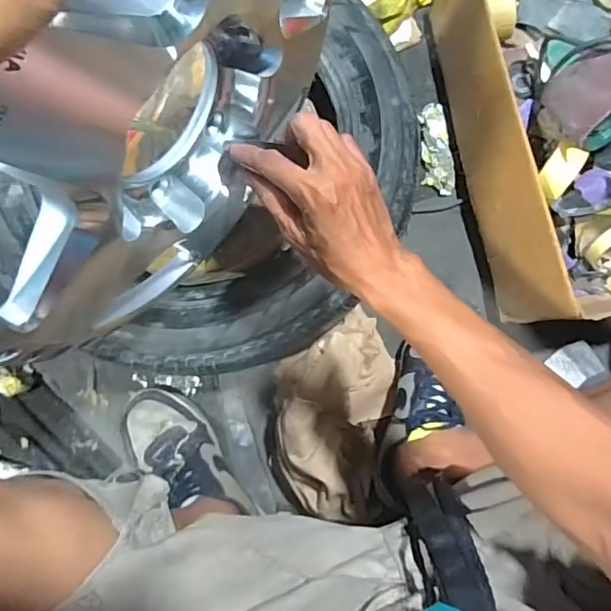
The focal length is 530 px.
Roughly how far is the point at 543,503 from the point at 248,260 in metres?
0.36

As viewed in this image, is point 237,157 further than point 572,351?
No

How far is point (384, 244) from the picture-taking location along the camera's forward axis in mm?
407

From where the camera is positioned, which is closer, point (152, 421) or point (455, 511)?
point (455, 511)

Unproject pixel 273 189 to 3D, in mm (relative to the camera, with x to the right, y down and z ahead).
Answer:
(-24, -91, 402)

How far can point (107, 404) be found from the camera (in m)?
0.74

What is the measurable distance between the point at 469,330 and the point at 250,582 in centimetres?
23.0

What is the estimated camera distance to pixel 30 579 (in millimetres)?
276

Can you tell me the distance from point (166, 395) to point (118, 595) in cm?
41.7

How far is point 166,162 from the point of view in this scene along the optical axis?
40.4 cm

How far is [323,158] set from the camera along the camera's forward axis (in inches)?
15.23

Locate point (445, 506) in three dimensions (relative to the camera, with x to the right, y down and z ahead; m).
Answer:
(0.125, 0.176, 0.485)

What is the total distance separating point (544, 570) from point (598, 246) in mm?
430

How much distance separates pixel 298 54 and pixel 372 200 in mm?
156

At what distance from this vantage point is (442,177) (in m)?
0.73

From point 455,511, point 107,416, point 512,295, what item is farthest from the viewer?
point 107,416

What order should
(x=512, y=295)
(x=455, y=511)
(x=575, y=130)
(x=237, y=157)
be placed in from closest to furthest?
(x=237, y=157), (x=455, y=511), (x=575, y=130), (x=512, y=295)

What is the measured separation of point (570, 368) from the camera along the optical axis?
2.340 ft

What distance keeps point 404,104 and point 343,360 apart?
0.32 metres

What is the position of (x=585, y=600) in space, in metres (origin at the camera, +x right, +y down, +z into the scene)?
(0.196, 0.204, 0.384)

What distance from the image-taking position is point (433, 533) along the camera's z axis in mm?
450

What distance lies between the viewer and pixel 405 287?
15.65 inches

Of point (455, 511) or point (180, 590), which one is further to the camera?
point (455, 511)
